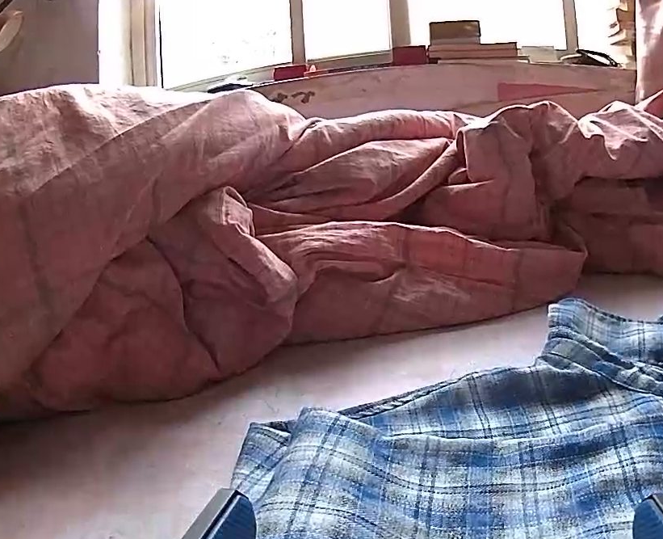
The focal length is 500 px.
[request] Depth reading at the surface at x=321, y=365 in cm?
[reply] 39 cm
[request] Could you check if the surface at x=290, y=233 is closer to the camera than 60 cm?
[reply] yes
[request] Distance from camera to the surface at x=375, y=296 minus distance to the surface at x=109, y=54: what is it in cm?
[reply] -79 cm
